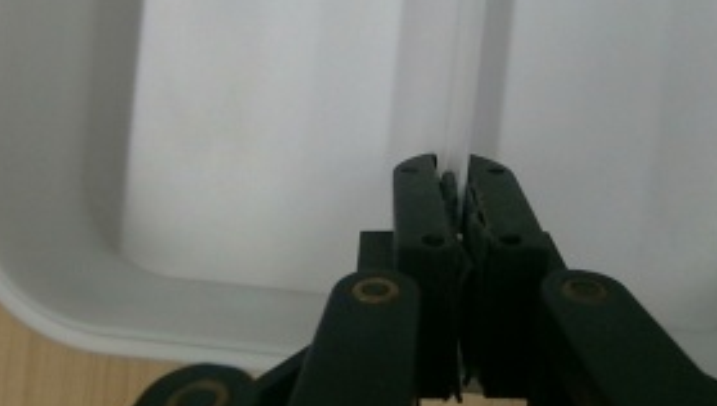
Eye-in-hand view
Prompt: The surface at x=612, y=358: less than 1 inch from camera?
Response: Nope.

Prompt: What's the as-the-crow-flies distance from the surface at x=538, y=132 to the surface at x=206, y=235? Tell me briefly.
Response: About 4.2 inches apart.

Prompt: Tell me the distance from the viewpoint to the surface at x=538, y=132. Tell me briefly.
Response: 6.5 inches from the camera.

